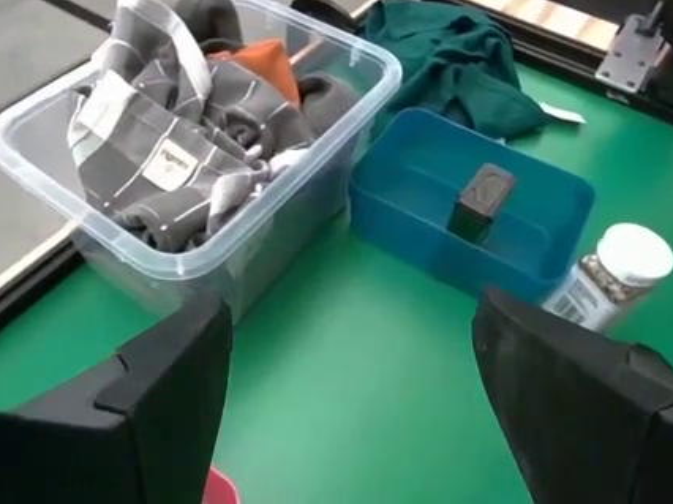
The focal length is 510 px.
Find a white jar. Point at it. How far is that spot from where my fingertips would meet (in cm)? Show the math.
Where the fingertips would meet: pixel (350, 313), depth ≈ 11.0 cm
White jar: pixel (616, 274), depth ≈ 34.0 cm
Ahead = object depth - fingertip depth = 34.0 - 11.0 = 23.0 cm
Right of the fingertips ≈ 20.0 cm
Down from the fingertips ≈ 1.4 cm
Straight-line distance = √(ahead² + right² + down²) = √(23.0² + 20.0² + 1.4²) = 30.5 cm
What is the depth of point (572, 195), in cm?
44.8
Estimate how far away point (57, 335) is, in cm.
40.0
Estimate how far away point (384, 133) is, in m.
0.473
